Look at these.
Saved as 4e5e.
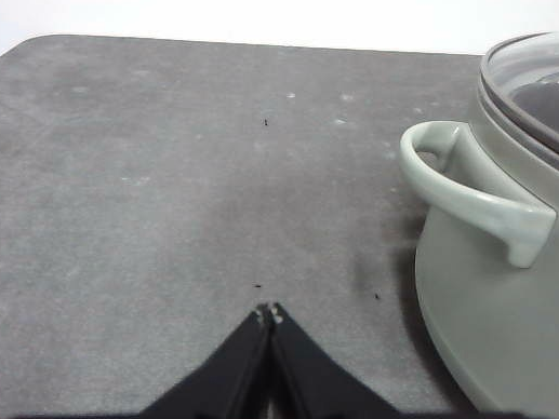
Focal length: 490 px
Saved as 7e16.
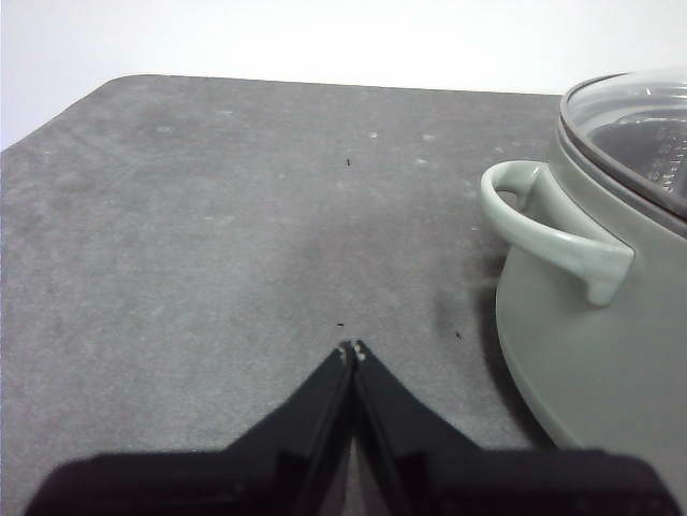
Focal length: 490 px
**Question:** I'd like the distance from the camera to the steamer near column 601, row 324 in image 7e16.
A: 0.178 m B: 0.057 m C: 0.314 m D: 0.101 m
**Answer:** A

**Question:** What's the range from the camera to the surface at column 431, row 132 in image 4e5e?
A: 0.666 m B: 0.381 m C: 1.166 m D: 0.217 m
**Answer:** D

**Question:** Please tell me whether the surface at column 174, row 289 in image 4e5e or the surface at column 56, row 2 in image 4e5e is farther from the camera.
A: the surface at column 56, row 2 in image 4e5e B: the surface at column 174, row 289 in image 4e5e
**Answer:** A

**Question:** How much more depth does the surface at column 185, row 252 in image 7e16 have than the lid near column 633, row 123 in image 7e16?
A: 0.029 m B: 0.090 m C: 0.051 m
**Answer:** B

